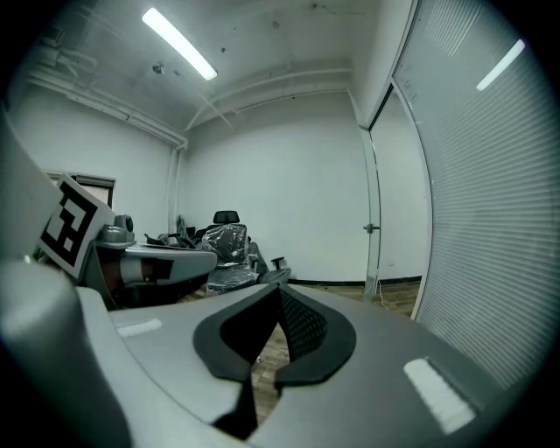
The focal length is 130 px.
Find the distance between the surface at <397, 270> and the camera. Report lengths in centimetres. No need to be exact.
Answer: 143 cm.
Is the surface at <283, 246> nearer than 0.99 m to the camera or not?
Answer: No.
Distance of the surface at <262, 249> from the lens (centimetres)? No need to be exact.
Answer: 195 cm.
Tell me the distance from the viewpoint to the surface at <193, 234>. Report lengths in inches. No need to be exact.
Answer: 88 in.
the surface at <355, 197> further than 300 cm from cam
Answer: No.
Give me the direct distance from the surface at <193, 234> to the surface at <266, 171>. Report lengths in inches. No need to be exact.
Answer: 70 in.
